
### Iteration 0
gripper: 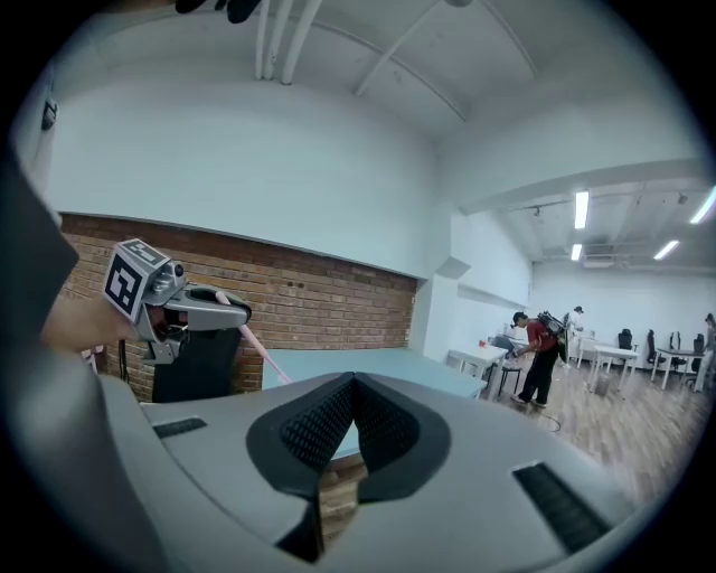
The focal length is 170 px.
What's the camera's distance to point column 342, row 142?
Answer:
Roughly 103.8 cm
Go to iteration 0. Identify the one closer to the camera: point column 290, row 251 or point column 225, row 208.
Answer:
Point column 225, row 208

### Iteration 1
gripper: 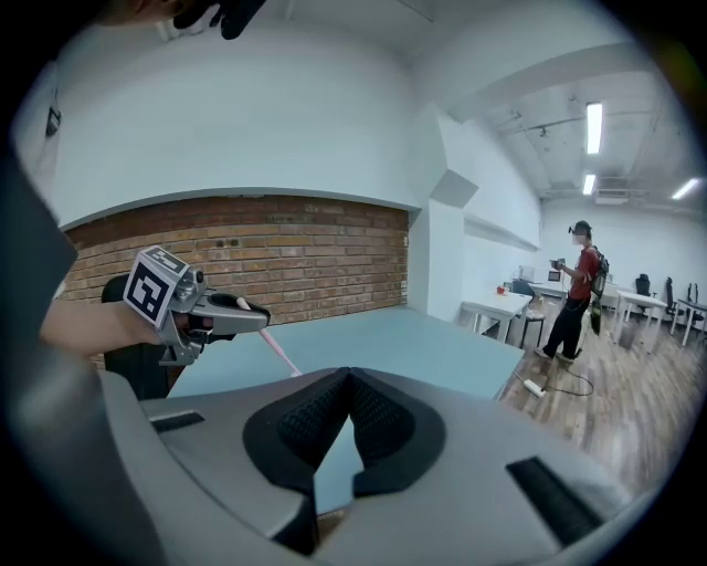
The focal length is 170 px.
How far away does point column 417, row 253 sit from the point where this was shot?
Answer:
Roughly 104.7 cm
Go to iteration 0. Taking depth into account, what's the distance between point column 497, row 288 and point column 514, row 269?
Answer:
Roughly 112.4 cm
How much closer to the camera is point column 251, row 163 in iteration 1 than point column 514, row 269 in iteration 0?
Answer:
207.8 cm
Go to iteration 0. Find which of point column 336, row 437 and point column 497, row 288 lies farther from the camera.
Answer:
Point column 497, row 288
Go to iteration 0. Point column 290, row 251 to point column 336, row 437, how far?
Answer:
Roughly 108.1 cm
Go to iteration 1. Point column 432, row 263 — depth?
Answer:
Roughly 97.2 cm
